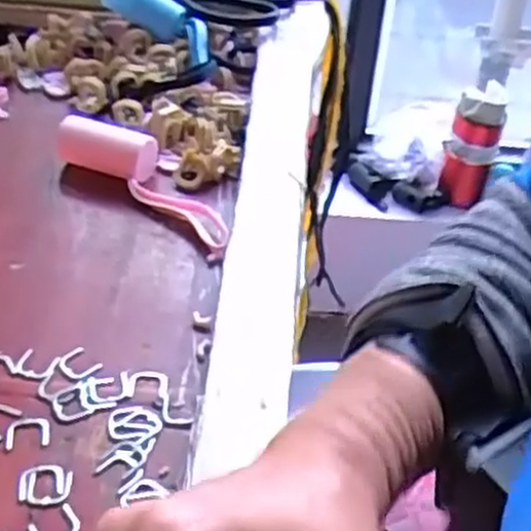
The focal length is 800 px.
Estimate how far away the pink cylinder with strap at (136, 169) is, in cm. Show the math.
Edge pixels: (59, 125), (229, 230)
Actual span: about 13.1 cm
Apparent span = sqrt((229 - 59)^2 + (230 - 125)^2) = 200 px
Distance = focal length * actual span / apparent span = 800 * 13.1 / 200 = 52.4 cm
